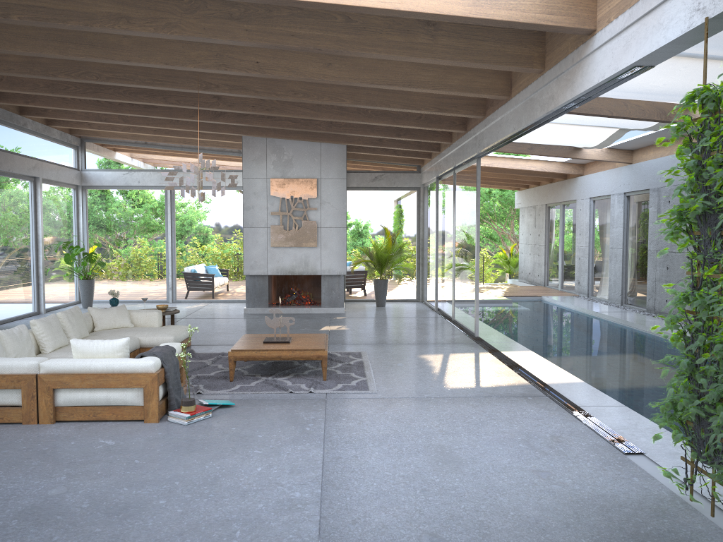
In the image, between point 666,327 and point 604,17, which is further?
point 604,17

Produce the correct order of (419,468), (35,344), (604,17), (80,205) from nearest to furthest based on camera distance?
(419,468), (604,17), (35,344), (80,205)

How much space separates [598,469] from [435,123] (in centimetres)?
638

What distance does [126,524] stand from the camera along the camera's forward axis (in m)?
3.39

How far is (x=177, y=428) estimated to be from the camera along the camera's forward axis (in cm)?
506

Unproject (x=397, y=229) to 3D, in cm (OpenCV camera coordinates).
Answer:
(85, -98, 1465)

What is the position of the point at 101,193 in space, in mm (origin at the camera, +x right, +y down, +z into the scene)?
(-5942, -1766, 14300)

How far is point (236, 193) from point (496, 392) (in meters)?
9.69

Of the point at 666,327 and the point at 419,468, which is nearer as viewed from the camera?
the point at 666,327

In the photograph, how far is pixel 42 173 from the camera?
40.3 ft

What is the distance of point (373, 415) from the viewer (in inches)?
214

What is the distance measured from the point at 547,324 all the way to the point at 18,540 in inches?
384

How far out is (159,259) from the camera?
1444 cm

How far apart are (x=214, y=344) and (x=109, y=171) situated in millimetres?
7169

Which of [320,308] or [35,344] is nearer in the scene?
[35,344]

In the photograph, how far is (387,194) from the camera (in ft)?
47.9

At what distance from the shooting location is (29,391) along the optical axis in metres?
5.15

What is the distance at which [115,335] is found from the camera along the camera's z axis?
7.94m

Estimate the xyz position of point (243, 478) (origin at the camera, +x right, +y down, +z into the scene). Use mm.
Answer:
(-760, 1335, 4022)

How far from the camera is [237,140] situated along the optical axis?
1271cm

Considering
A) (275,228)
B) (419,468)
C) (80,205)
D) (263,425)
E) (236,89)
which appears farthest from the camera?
(80,205)

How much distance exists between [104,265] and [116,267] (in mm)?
1247

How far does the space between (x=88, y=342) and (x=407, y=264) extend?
9.45 metres
